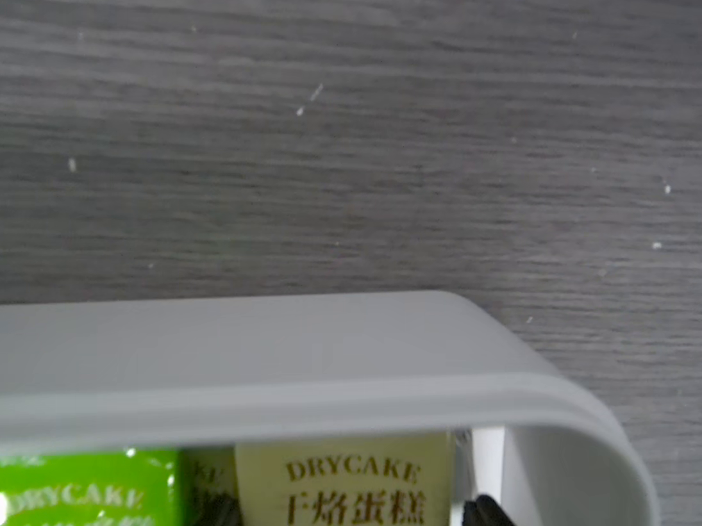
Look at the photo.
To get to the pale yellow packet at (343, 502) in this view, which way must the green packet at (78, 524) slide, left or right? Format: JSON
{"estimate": "right"}
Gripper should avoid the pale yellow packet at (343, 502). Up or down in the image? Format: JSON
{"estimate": "down"}
